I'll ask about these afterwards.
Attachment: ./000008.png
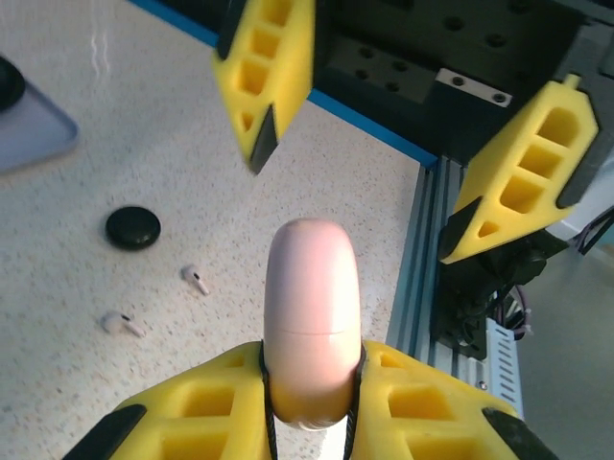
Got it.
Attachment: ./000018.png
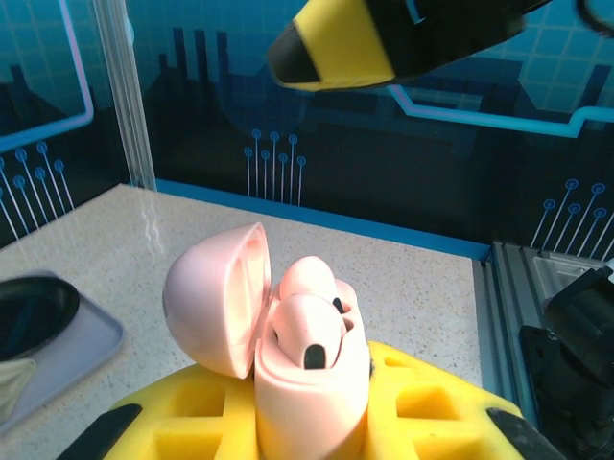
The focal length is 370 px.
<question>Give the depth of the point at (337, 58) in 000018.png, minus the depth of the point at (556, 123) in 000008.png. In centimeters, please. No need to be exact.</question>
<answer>5 centimetres</answer>
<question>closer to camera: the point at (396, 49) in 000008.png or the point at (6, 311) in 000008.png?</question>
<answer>the point at (396, 49) in 000008.png</answer>
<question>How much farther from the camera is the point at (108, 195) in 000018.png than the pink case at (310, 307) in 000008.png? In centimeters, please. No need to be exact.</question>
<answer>67 centimetres</answer>
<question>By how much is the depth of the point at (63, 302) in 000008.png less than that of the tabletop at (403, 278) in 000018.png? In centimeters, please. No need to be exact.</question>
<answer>26 centimetres</answer>
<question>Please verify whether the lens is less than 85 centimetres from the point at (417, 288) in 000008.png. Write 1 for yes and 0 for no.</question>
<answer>1</answer>
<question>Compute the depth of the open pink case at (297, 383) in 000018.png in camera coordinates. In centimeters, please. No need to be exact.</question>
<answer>6 centimetres</answer>
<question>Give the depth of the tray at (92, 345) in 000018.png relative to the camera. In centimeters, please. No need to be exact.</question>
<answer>42 centimetres</answer>
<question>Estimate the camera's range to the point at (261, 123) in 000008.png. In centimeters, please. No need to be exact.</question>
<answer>13 centimetres</answer>
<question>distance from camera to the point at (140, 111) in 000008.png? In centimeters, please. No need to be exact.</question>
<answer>48 centimetres</answer>
